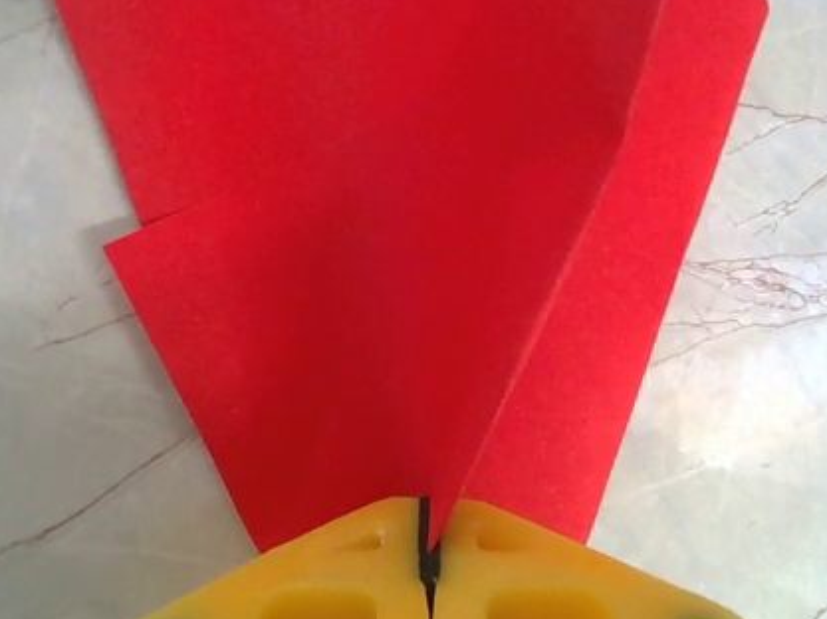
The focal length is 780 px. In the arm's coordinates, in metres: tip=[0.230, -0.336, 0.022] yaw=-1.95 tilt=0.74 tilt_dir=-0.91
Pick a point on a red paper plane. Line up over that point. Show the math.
Red paper plane: at (399, 129)
Spot straight below the gripper: (413, 537)
Gap right in the picture: about -0.003 m
Gap up in the picture: about 0.051 m
Picture right, in the arm's axes = (cos(yaw), sin(yaw)) = (cos(-1.95), sin(-1.95)) = (-0.370, -0.929)
Picture up, in the arm's axes = (-sin(yaw), cos(yaw)) = (0.929, -0.370)
Move = gap right * picture right + gap up * picture up = -0.003 * (-0.370, -0.929) + 0.051 * (0.929, -0.370) = (0.048, -0.016) m
New position = tip + move = (0.230, -0.336) + (0.048, -0.016) = (0.278, -0.352) m
Distance to move = sqrt(0.048^2 + (-0.016)^2) = 0.051 m
Lined up already (within 0.02 m)? 0.051 >= 0.02, so no
